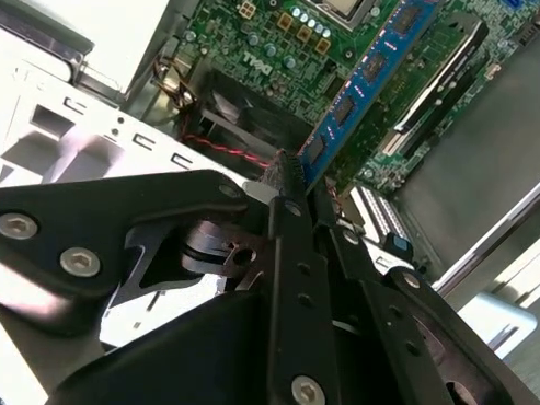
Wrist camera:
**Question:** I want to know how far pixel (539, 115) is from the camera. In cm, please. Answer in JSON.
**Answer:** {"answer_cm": 31.6}

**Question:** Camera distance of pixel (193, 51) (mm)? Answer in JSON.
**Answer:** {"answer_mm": 354}

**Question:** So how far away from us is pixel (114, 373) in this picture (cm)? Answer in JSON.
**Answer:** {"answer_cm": 6.2}

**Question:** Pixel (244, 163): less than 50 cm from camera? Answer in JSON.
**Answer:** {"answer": true}

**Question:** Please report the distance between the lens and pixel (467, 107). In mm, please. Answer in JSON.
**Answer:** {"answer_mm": 388}

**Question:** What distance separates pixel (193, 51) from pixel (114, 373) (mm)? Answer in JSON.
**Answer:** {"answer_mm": 329}

